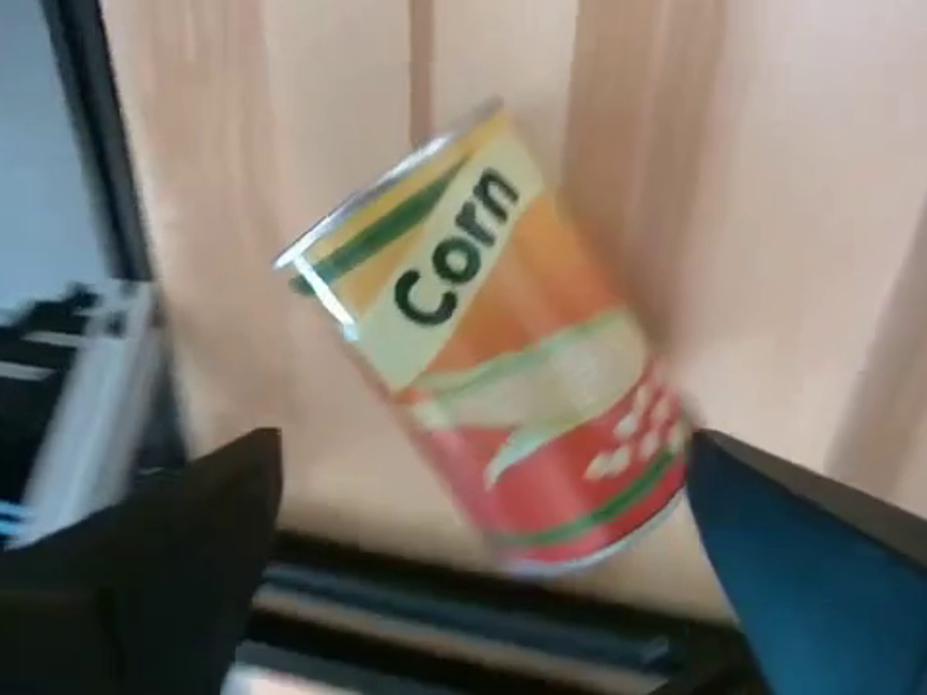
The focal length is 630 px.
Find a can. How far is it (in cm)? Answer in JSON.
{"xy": [452, 273], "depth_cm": 12.7}
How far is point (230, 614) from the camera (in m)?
0.085
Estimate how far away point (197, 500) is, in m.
0.076
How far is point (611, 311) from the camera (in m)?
0.140
